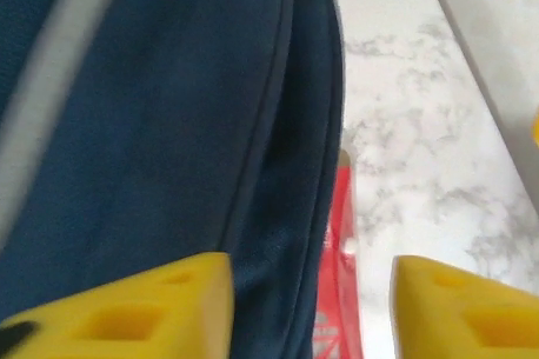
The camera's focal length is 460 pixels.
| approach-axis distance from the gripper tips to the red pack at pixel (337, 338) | 142 millimetres |
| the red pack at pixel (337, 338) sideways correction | right 17 millimetres |
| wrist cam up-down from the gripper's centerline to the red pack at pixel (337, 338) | down 210 millimetres |
